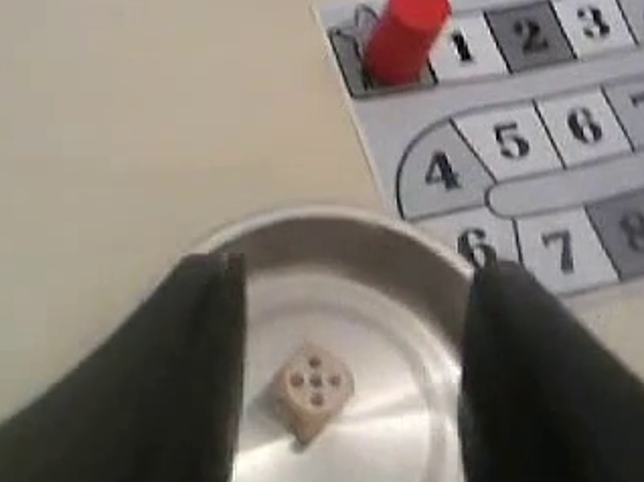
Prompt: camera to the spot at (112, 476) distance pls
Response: About 71 mm from the camera.

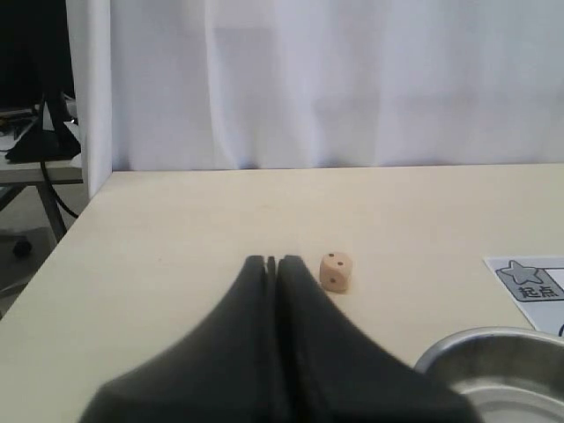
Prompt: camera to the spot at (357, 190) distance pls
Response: About 625 mm from the camera.

